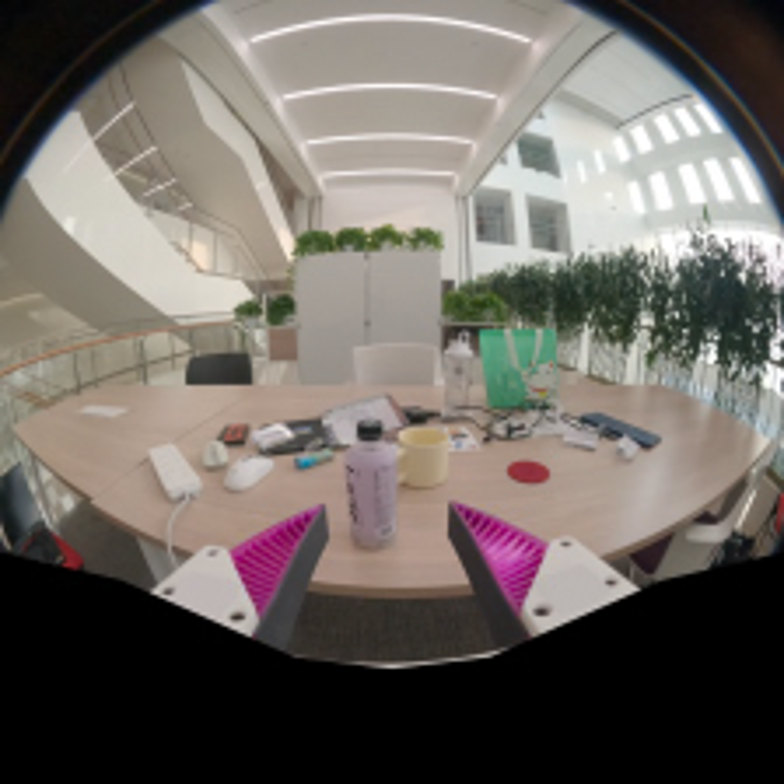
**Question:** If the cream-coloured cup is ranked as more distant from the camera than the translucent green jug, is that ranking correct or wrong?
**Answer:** wrong

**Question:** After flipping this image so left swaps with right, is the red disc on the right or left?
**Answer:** left

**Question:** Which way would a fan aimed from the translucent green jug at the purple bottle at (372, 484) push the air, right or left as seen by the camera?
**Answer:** left

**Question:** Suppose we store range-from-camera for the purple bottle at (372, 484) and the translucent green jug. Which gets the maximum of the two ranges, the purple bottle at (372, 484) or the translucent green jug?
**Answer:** the translucent green jug

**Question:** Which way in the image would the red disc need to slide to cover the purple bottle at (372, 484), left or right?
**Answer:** left

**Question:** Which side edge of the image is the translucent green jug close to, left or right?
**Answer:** right

